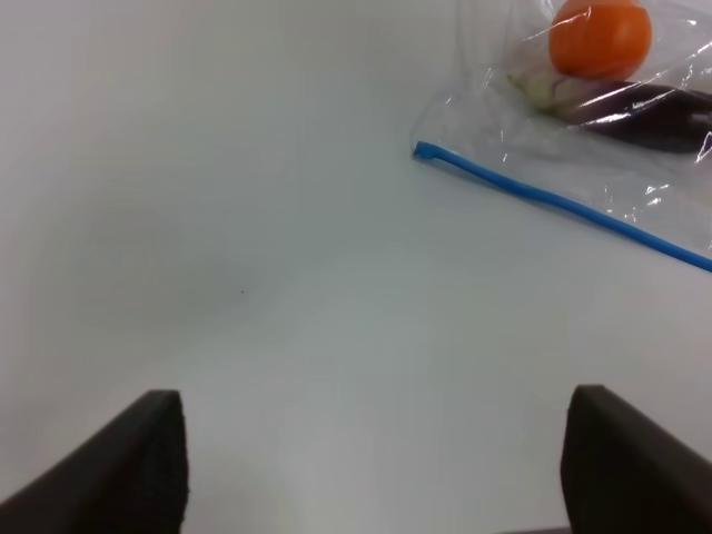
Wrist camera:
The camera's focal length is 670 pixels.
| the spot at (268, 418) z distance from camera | 39.0 cm |
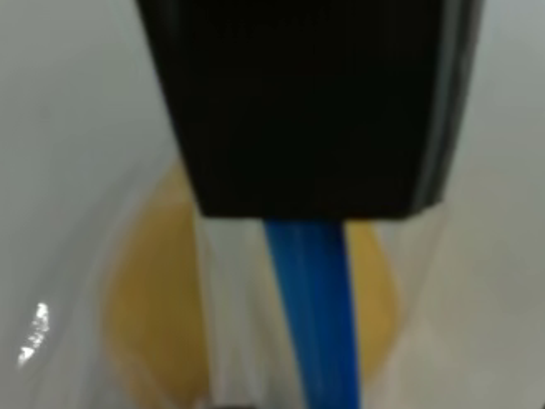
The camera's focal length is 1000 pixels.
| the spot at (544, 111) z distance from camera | 27.3 cm |
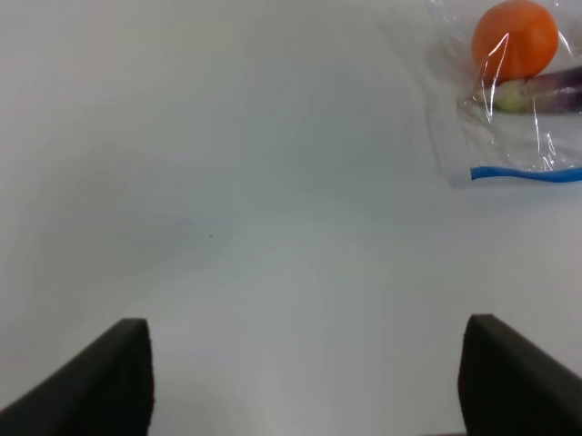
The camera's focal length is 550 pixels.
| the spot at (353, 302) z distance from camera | 41.2 cm |
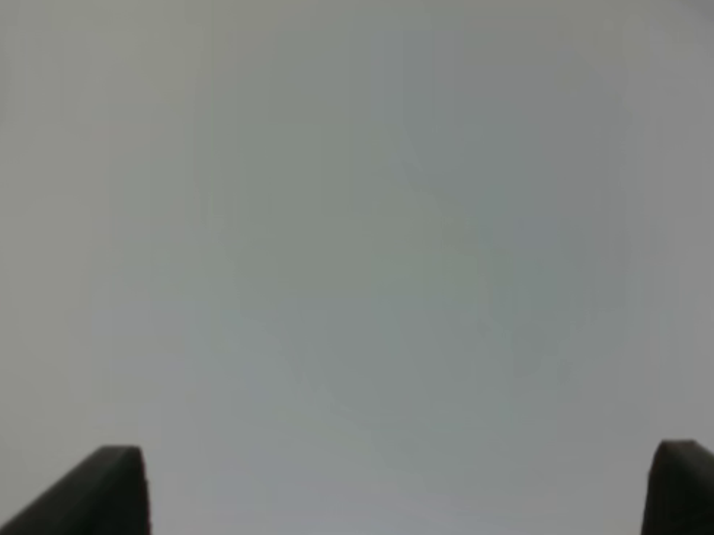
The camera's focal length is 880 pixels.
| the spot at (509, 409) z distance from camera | 26.6 cm |
